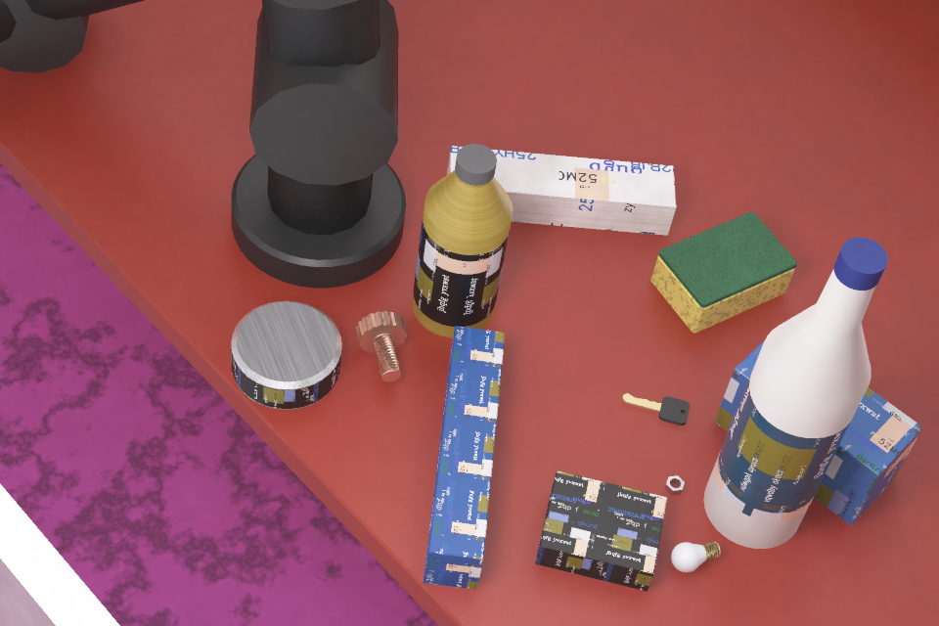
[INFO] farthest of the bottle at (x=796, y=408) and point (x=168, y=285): point (x=168, y=285)
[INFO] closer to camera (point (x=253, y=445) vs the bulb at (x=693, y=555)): the bulb at (x=693, y=555)
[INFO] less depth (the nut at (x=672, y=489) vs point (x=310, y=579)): the nut at (x=672, y=489)
